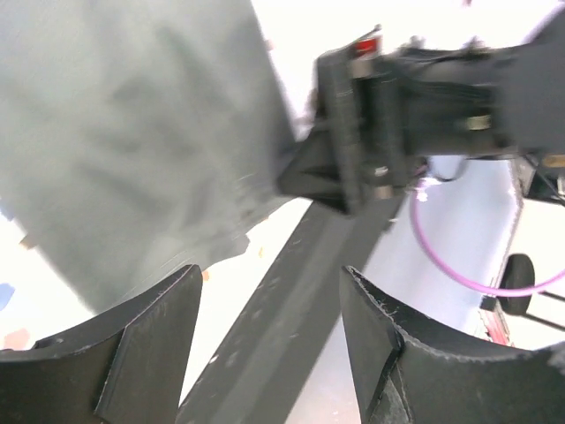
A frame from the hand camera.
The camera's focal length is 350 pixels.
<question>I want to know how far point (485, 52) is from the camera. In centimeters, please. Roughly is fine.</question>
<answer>18 cm or so.</answer>
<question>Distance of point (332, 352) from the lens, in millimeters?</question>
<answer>350 mm from the camera.</answer>
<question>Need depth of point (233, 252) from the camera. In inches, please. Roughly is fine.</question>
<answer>I'd estimate 10 in.</answer>
